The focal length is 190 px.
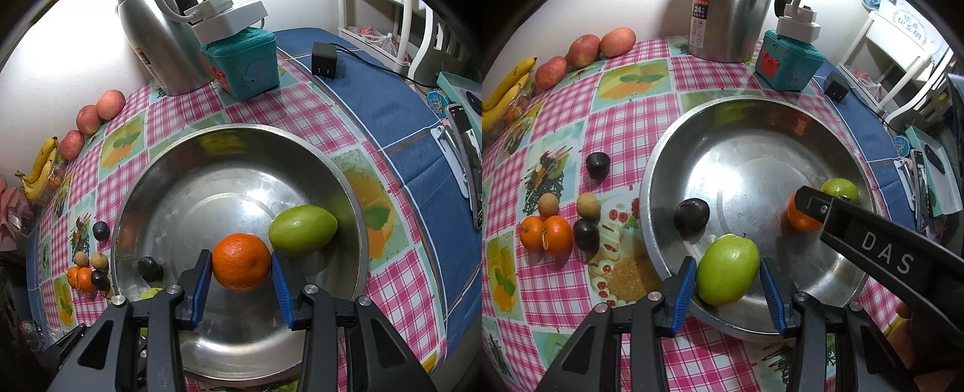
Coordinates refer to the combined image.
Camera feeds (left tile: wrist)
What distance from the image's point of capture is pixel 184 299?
74mm

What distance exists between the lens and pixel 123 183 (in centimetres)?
23.0

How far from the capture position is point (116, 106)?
29.7cm

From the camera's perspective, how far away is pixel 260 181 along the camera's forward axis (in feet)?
0.574

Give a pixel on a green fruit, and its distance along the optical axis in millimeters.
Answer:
[303,230], 122 millimeters

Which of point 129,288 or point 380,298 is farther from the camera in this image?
point 129,288

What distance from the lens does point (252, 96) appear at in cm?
22.1

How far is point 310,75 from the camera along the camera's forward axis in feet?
0.696

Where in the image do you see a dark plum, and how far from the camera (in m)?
(149,268), 0.157 m

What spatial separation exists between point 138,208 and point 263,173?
5.41 inches

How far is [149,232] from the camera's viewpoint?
186 millimetres

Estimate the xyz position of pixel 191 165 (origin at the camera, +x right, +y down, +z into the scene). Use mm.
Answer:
(-52, -45, 189)

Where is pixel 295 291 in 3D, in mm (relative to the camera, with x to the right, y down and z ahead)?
(25, 38, 76)

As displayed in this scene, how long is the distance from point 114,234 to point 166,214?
0.064 m

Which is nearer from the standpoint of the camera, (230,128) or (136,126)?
(230,128)

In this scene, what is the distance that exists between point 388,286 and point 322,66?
0.283 m

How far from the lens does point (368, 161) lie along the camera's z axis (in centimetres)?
15.5

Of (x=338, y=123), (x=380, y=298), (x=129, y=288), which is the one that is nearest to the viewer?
(x=380, y=298)

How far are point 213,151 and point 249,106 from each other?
0.297 feet

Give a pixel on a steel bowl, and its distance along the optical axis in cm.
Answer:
[120, 228], 16.6 cm
